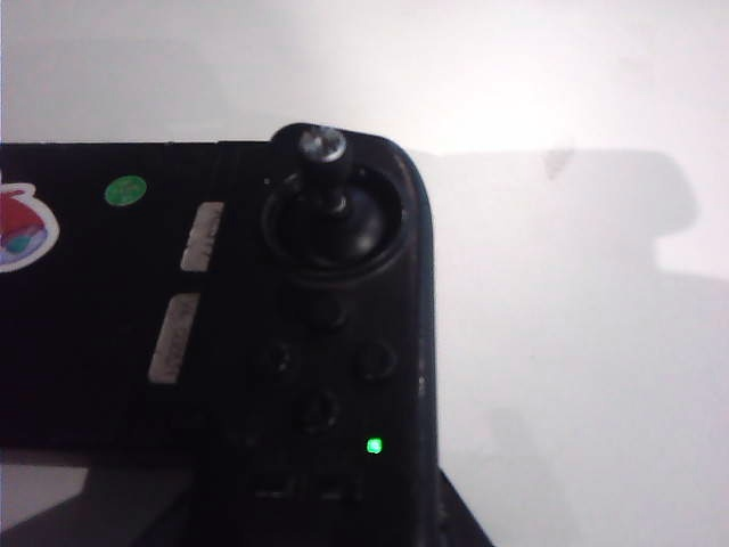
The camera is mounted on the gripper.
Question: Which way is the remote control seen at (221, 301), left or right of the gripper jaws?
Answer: That's left.

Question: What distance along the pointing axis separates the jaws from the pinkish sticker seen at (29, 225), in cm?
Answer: The pinkish sticker seen at (29, 225) is 5.2 centimeters ahead.

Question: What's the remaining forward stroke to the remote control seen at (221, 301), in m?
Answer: 0.022 meters or so.

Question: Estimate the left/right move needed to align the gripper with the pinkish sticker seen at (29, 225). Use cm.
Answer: Close to 7.7 centimeters left.

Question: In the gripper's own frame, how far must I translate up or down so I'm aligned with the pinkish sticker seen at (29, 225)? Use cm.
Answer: The TCP, moving up or down in the gripper's frame to center on the pinkish sticker seen at (29, 225), needs to go 2.4 centimeters up.

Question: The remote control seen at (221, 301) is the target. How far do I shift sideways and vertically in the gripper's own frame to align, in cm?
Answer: Aligning the claw with the remote control seen at (221, 301) in the tool frame takes 2.1 centimeters left and 2.3 centimeters up.

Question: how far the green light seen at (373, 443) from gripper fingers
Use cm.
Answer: Around 1.9 centimeters to the green light seen at (373, 443).

